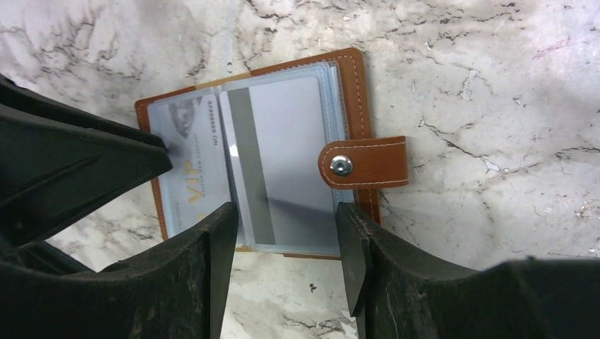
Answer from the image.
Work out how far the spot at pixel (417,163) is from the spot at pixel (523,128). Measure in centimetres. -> 4.1cm
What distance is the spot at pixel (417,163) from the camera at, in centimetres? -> 13.7cm
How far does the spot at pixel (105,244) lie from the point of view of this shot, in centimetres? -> 27.3cm
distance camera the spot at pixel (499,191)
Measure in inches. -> 4.9in
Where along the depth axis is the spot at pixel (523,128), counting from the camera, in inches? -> 4.6in
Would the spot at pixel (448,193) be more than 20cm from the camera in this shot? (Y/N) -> N
